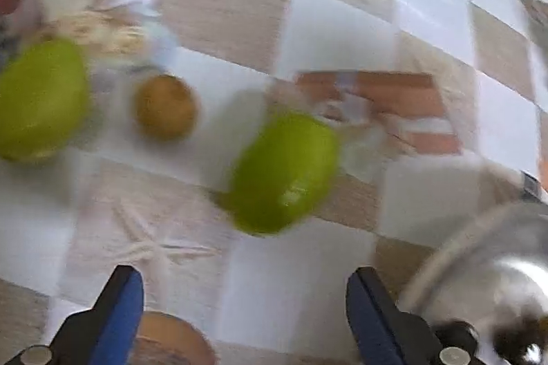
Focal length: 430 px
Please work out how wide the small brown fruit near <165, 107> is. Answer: Close to 25 millimeters.
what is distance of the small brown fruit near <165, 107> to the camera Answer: The small brown fruit near <165, 107> sits about 161 millimeters away.
